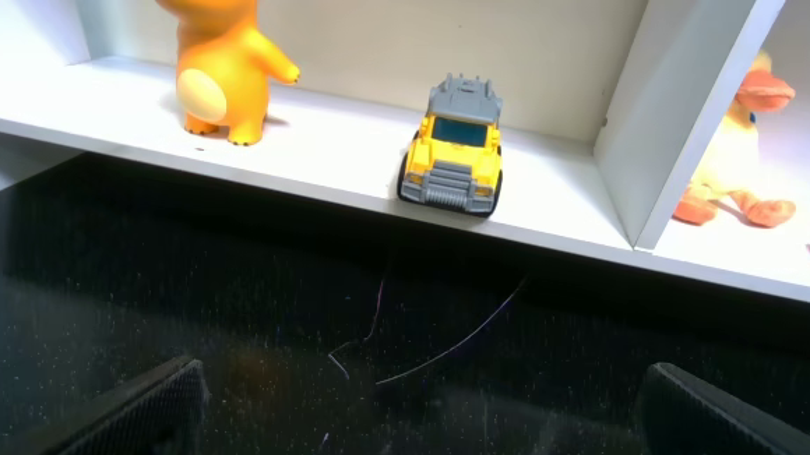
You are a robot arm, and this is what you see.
- Would a 2.2 cm slot accommodate the yellow toy truck located at x=457, y=147 widthwise?
- No
- Tell me how far into the scene the yellow toy truck located at x=457, y=147 sits, measured from the camera. Roughly is fine. Reply in plain English.
- That's 27 cm.
